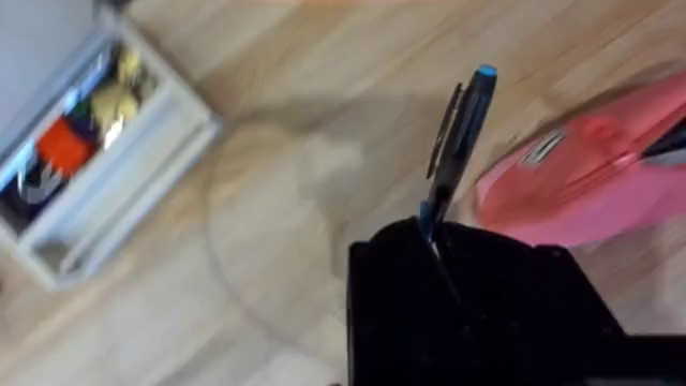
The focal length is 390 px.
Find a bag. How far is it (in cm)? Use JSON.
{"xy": [579, 182], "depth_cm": 25.7}
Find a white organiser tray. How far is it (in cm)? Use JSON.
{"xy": [103, 161], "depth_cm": 30.6}
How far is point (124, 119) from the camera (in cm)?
32.0
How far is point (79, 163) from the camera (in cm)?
31.0
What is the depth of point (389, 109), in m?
0.339
